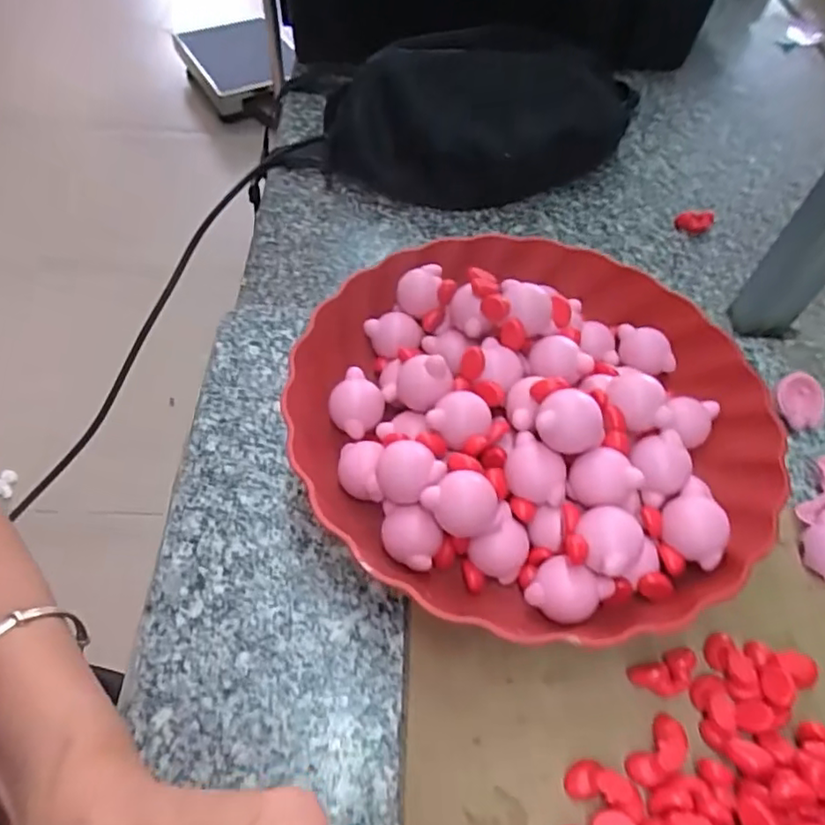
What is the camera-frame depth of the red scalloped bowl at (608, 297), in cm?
33.3
